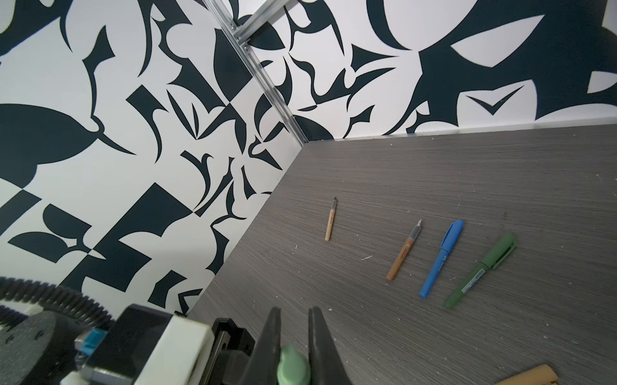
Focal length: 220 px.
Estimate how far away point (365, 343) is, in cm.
34.4
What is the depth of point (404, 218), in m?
0.436
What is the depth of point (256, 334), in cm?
46.8
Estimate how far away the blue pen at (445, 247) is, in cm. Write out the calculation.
True span ≈ 13.8 cm
Edge pixels: (422, 297), (459, 220)
Span in the image = √((459 − 422)² + (297 − 220)²) = 85 px
Distance from the camera = focal length × true span ÷ span in the image = 220 × 13.8 ÷ 85 = 35.7 cm
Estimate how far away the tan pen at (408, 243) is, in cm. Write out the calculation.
True span ≈ 12.1 cm
Edge pixels: (388, 280), (421, 221)
Span in the image = √((421 − 388)² + (280 − 221)²) = 68 px
Distance from the camera = focal length × true span ÷ span in the image = 220 × 12.1 ÷ 68 = 39.1 cm
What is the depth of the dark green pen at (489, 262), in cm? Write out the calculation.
True span ≈ 13.7 cm
Edge pixels: (448, 309), (514, 236)
Span in the image = √((514 − 448)² + (309 − 236)²) = 98 px
Distance from the camera = focal length × true span ÷ span in the image = 220 × 13.7 ÷ 98 = 30.8 cm
